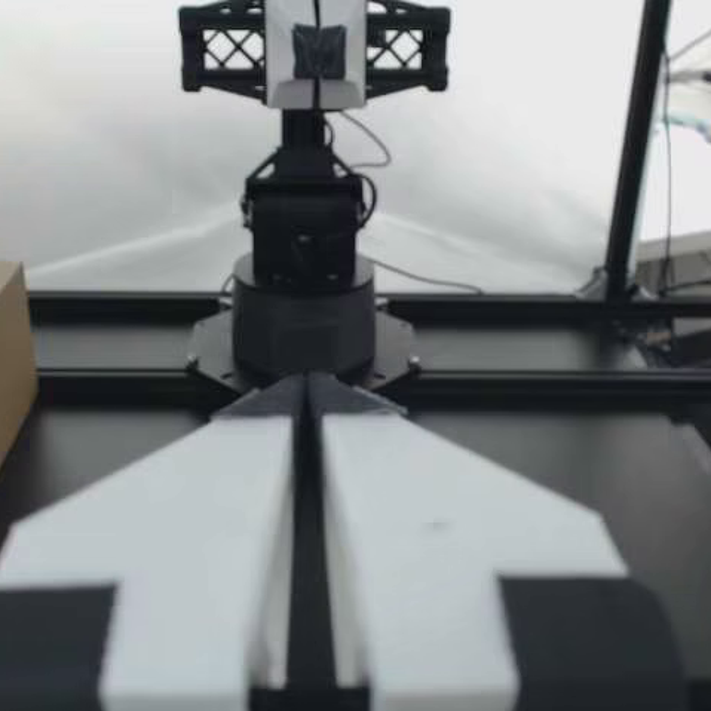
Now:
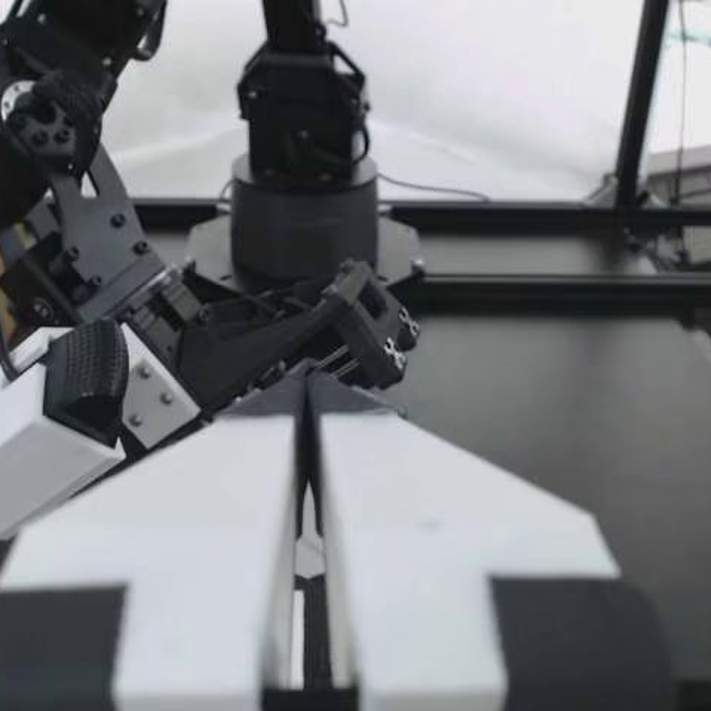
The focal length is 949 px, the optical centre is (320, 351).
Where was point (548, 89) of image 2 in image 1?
[539, 185]
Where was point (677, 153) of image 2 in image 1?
[665, 242]
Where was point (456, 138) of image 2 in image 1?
[450, 230]
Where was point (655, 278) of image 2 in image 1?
[646, 374]
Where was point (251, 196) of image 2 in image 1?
[252, 297]
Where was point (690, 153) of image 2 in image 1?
[679, 241]
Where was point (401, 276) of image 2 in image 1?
[397, 374]
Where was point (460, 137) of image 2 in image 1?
[455, 229]
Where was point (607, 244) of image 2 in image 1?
[599, 337]
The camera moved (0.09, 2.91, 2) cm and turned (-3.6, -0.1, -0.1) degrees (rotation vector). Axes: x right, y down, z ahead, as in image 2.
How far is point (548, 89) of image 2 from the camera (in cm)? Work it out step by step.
Match in image 1: (539, 185)
Lens distortion: small
Corrected for the turn = (539, 185) rotated by (3.6, 0.1, 0.1) degrees = (544, 123)
Disparity in y = 123 - 89 = 34 px
Pixels from centre = 123 - 351 = -228 px
Depth = (focal length · move down - pixels from centre · move ahead) / disparity = (949 · 2.91 - (-228) · 2) / 34 = (2761.59 - (-456)) / 34 = 3217.59 / 34 = 94.6 cm
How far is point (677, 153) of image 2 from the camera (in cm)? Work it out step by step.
Match in image 1: (665, 242)
Lens distortion: small
Corrected for the turn = (665, 242) rotated by (3.6, 0.1, 0.1) degrees = (670, 182)
Disparity in y = 182 - 153 = 29 px
Pixels from centre = 182 - 351 = -169 px
Depth = (focal length · move down - pixels from centre · move ahead) / disparity = (949 · 2.91 - (-169) · 2) / 29 = (2761.59 - (-338)) / 29 = 3099.59 / 29 = 106.9 cm
